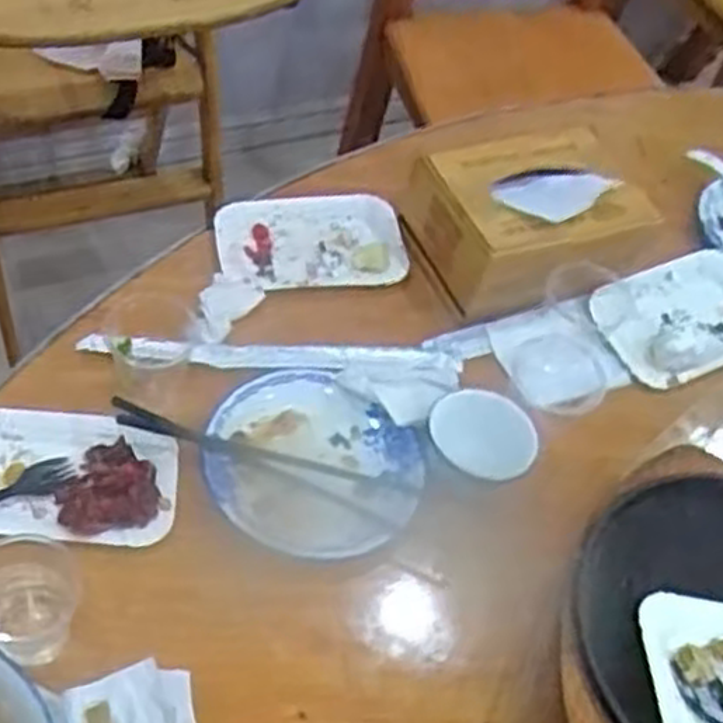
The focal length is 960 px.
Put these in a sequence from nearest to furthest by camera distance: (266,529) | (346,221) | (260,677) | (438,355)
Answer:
(260,677) < (266,529) < (438,355) < (346,221)

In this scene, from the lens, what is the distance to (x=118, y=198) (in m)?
1.31

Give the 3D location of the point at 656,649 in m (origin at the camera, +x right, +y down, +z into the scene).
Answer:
(0.166, 0.165, 0.564)

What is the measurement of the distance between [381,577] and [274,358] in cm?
18.2

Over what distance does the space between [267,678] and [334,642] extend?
0.163 ft

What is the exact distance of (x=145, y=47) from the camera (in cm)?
121.9

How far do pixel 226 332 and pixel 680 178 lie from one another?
462 mm

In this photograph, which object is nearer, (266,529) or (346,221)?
(266,529)

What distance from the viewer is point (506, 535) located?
675 millimetres

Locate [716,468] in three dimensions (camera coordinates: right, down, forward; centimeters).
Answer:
(22.7, 7.0, 65.3)

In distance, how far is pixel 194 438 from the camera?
0.66 metres

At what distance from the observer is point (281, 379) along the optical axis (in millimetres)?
703

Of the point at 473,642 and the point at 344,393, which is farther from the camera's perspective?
the point at 344,393

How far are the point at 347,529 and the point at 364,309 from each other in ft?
0.66

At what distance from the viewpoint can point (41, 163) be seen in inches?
65.71

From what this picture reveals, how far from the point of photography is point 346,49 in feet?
5.86

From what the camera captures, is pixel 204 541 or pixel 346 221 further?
pixel 346 221

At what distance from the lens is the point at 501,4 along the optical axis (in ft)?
4.94

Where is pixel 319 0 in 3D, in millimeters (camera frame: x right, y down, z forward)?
(-80, -636, 1734)

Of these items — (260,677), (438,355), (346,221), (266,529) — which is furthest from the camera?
(346,221)

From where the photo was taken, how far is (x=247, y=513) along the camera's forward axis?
25.48 inches

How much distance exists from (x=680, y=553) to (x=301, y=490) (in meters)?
0.24

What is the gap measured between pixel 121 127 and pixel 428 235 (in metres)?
1.04
